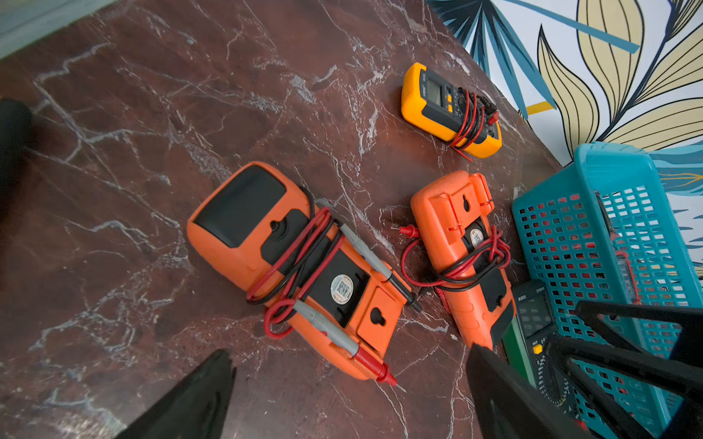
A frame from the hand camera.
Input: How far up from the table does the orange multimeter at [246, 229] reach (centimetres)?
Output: It stands 5.0 cm high.
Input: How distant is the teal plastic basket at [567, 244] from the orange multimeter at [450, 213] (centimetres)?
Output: That's roughly 19.1 cm.
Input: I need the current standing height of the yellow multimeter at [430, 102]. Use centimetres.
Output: I'd say 5.2 cm.
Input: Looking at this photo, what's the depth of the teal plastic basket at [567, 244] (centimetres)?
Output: Somewhere near 29.8 cm.
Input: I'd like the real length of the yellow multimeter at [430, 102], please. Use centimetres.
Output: Around 14.3 cm long.
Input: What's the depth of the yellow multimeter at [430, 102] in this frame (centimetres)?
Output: Its depth is about 27.8 cm.
